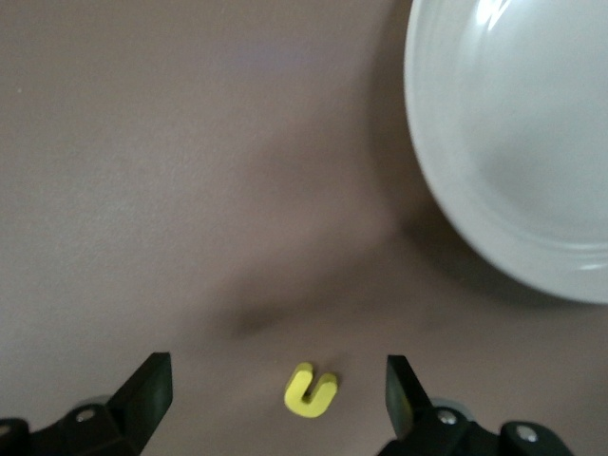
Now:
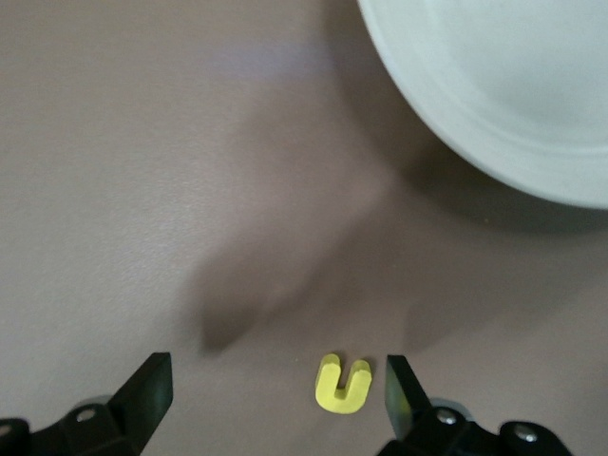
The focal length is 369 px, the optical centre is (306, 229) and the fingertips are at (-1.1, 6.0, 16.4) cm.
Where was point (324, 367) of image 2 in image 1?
[298, 373]
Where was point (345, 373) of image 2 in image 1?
[313, 382]
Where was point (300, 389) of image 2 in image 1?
[273, 391]
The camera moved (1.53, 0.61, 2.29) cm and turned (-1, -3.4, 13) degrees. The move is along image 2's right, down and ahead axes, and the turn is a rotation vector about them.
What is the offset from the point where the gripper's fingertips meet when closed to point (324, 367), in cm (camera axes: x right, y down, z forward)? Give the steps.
Match in image 1: (298, 373)
Lens distortion: small
With the camera's turn undone = (298, 373) rotated by (1, 3.4, -13) degrees = (351, 362)
Shift in x = 351 − 324 = 27 px
Pixels from centre = 351 − 306 = 45 px
Depth = (focal length × move right − pixels from centre × move ahead) ÷ shift = (369 × 1.53 − 45 × 2.29) ÷ 27 = (564.57 − 103.05) ÷ 27 = 461.52 ÷ 27 = 17.1 cm
Right of the camera = (x − centre x) × depth ÷ focal length = (324 − 306) × 17.1 ÷ 369 = 0.8 cm
Down from the camera = (y − centre y) × depth ÷ focal length = (367 − 229) × 17.1 ÷ 369 = 6.4 cm
From the fingertips = (right, down, depth) − fingertips = (0.8, 6.4, 17.1) − (-1.1, 6.0, 16.4) = (1.9, 0.4, 0.7) cm
Would the fingertips close on that exact spot? maybe
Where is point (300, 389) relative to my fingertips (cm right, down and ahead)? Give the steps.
Match in image 1: (273, 391)
Lens distortion: small
With the camera's turn undone = (273, 391) rotated by (1, 3.4, -13) degrees = (331, 384)
Shift in x = 331 − 300 = 31 px
Pixels from centre = 331 − 306 = 25 px
Depth = (focal length × move right − pixels from centre × move ahead) ÷ shift = (369 × 1.53 − 25 × 2.29) ÷ 31 = (564.57 − 57.25) ÷ 31 = 507.32 ÷ 31 = 16.4 cm
Right of the camera = (x − centre x) × depth ÷ focal length = (300 − 306) × 16.4 ÷ 369 = -0.3 cm
Down from the camera = (y − centre y) × depth ÷ focal length = (389 − 229) × 16.4 ÷ 369 = 7.1 cm
From the fingertips = (right, down, depth) − fingertips = (-0.3, 7.1, 16.4) − (-1.1, 6.0, 16.4) = (0.8, 1.1, 0.0) cm
Would the fingertips close on that exact spot? maybe
